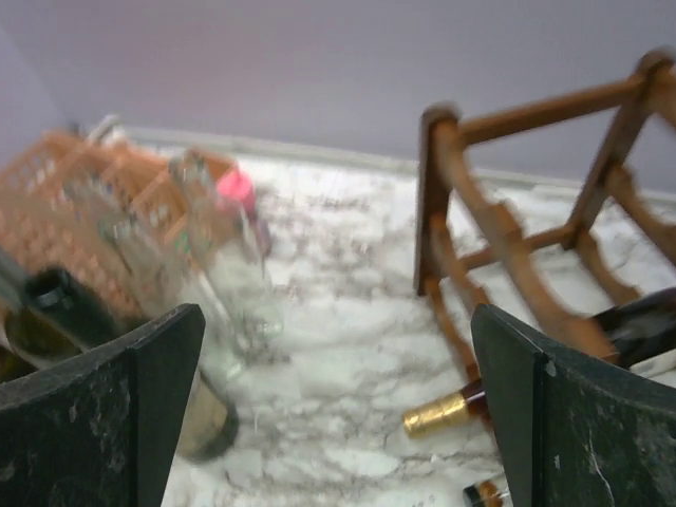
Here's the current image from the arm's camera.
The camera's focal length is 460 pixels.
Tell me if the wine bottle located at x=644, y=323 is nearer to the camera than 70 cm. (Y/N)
Y
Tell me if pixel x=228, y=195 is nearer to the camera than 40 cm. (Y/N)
N
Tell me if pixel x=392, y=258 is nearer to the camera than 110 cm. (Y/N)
Y
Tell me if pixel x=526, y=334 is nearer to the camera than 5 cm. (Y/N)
N
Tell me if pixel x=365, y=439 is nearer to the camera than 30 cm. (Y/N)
N
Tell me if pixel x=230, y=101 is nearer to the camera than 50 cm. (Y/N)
N
